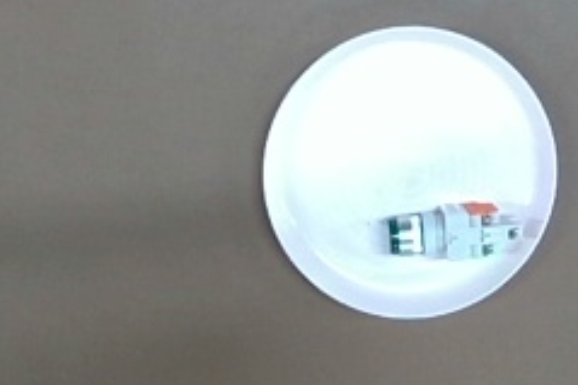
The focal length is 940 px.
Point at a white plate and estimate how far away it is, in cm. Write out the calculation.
Pixel: (409, 119)
Opposite edges: (264, 173), (555, 173)
Apparent size = 555 − 264 = 291 px
Actual size ≈ 18.3 cm
Distance = focal length × actual size / apparent size = 940 × 18.3 / 291 = 59.1 cm
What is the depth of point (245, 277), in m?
0.618
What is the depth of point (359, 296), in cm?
60.4
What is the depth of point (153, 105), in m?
0.601
